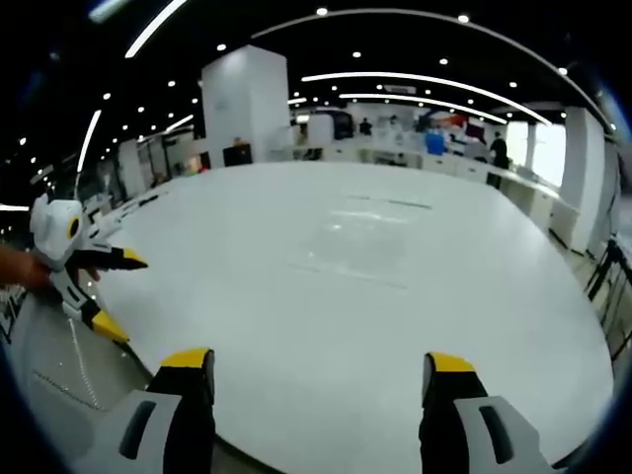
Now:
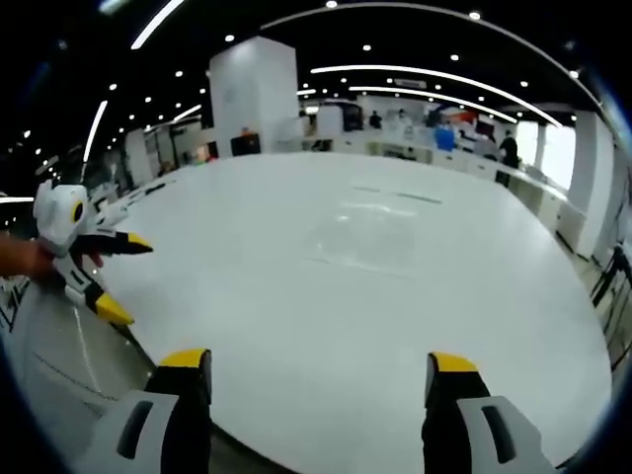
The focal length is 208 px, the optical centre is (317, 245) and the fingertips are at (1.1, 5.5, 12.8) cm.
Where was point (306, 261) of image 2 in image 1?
[298, 270]
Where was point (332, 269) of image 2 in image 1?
[324, 278]
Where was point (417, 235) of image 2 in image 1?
[409, 241]
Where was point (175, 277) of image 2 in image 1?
[169, 290]
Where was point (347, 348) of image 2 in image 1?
[340, 354]
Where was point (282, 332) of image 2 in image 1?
[276, 340]
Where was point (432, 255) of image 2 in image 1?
[423, 260]
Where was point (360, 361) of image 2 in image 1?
[354, 367]
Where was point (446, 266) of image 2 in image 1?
[439, 270]
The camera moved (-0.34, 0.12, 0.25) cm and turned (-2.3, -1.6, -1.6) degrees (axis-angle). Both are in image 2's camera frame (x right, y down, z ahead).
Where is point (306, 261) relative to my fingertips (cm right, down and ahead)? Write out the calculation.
Same point in image 1: (298, 270)
Lens distortion: small
Without the rotation = (298, 270) rotated by (2.3, 1.6, 1.6) degrees = (303, 261)
Disparity in x = 303 - 306 = -3 px, too small to triangulate
Depth ≈ 27.2 cm
Right of the camera = (x - centre x) · depth / focal length = (306 - 317) · 27.2 / 208 = -1.4 cm
Down from the camera = (y - centre y) · depth / focal length = (261 - 245) · 27.2 / 208 = 2.1 cm
From the fingertips = (right, down, depth) - fingertips = (-1.4, 2.1, 27.2) - (1.1, 5.5, 12.8) = (-2.5, -3.4, 14.4) cm
Would the fingertips close on that exact spot? no
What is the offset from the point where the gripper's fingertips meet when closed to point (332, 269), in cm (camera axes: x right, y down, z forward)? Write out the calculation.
Same point in image 1: (324, 278)
Lens distortion: small
Without the rotation = (324, 278) rotated by (2.3, 1.6, 1.6) degrees = (329, 270)
Disparity in x = 329 - 332 = -3 px, too small to triangulate
Depth ≈ 25.8 cm
Right of the camera = (x - centre x) · depth / focal length = (332 - 317) · 25.8 / 208 = 1.9 cm
Down from the camera = (y - centre y) · depth / focal length = (269 - 245) · 25.8 / 208 = 3.0 cm
From the fingertips = (right, down, depth) - fingertips = (1.9, 3.0, 25.8) - (1.1, 5.5, 12.8) = (0.8, -2.5, 13.0) cm
Would the fingertips close on that exact spot? no
